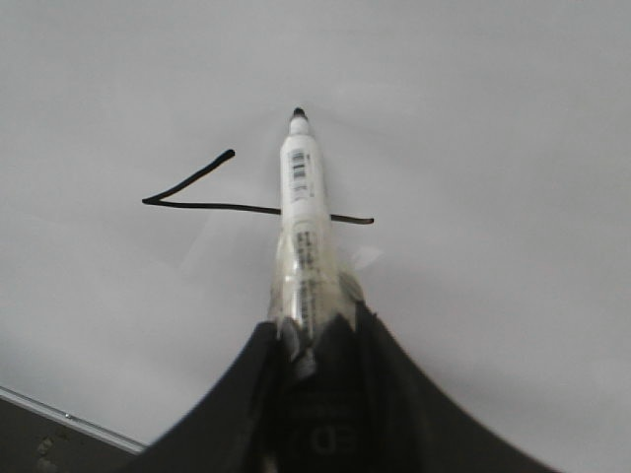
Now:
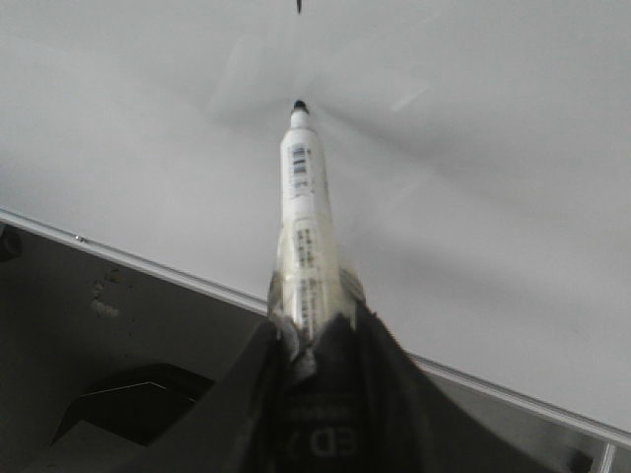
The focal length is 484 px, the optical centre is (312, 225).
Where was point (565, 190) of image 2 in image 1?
hidden
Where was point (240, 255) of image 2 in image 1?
hidden
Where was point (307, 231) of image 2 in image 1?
moved
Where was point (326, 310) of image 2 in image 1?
moved
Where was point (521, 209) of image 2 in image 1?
hidden
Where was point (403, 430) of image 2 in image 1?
on the gripper
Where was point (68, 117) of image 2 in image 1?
[89, 327]
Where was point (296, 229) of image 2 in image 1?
moved
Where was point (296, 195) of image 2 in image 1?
moved
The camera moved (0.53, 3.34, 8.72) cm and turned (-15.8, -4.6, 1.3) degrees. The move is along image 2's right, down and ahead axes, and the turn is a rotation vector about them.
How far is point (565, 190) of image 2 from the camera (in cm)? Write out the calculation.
Match in image 1: hidden, so can't triangulate
Estimated depth ~ 16.7 cm
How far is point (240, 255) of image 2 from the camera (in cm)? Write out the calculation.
Match in image 1: hidden, so can't triangulate
Estimated depth ~ 28.4 cm
